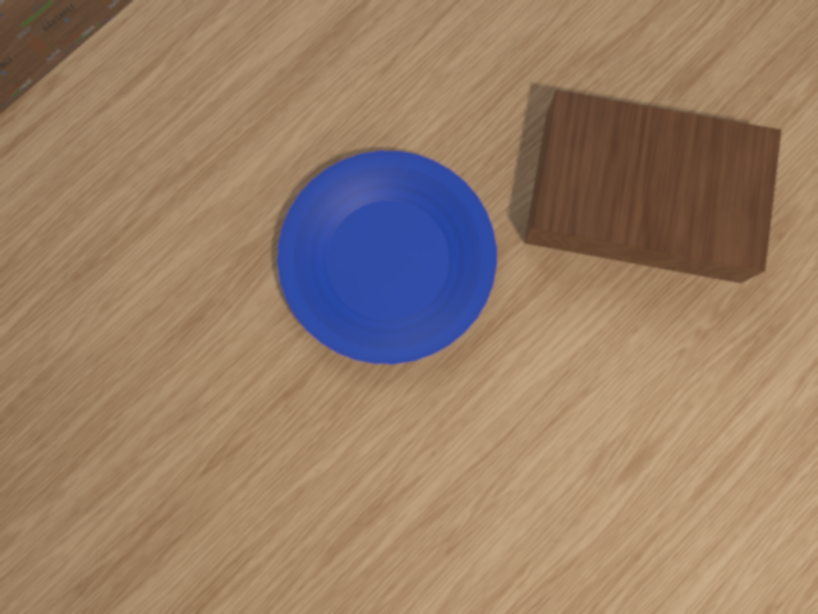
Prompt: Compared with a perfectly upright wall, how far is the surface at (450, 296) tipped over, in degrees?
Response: 67°

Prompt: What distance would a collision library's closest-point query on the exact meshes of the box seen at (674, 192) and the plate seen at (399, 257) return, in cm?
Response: 2.7 centimeters

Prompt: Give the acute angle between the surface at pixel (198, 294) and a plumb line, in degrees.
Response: 90°

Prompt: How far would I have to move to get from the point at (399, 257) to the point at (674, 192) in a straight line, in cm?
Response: 23.7 centimeters

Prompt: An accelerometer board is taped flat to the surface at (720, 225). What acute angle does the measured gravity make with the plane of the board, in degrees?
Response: 90°

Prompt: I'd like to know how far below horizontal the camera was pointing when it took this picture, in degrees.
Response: 80°

